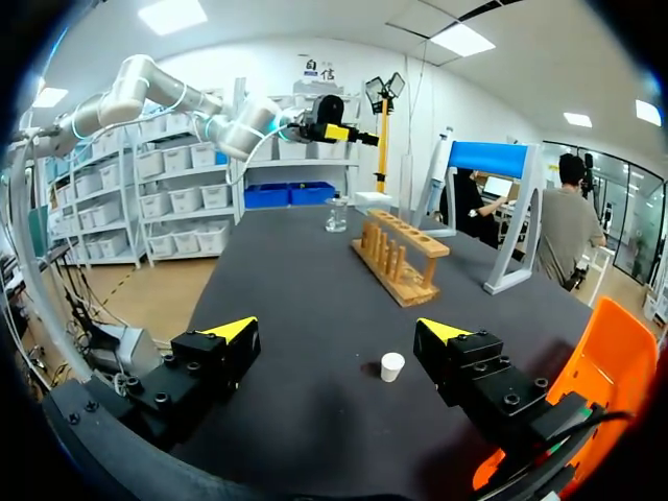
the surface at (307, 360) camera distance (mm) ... 212
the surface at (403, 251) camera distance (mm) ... 317
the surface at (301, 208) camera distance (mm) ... 886
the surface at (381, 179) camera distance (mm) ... 2036
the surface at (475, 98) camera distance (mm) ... 2546
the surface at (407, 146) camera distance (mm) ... 2598
